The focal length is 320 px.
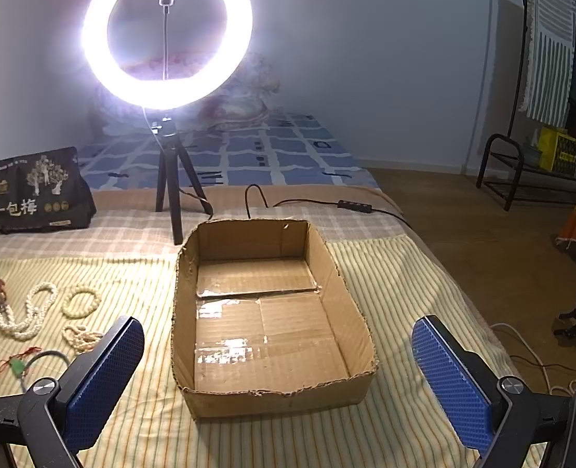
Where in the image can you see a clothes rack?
(565,88)

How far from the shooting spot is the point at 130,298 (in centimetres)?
37.4

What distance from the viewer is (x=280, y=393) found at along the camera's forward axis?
21.8 centimetres

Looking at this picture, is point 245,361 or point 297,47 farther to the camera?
point 297,47

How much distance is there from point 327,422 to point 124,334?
23.4 cm

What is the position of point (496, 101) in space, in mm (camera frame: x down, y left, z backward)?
(-887, -1430, -1699)

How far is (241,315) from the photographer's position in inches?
14.38

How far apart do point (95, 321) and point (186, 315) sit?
13.0 centimetres

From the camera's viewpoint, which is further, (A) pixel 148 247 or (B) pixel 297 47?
(B) pixel 297 47

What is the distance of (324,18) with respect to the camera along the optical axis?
1409 millimetres

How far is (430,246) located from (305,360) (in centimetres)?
101.9

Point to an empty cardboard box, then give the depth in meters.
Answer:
(269,311), 0.372 meters

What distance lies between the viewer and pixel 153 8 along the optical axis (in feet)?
1.164

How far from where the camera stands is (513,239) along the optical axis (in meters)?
1.245

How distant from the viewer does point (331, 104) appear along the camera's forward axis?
167.2cm

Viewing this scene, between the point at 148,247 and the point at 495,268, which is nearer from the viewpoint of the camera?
the point at 148,247

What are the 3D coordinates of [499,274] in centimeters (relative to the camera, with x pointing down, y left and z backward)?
(15.9, -81.0, -102.2)

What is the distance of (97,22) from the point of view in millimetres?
335

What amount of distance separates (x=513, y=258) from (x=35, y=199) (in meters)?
1.589
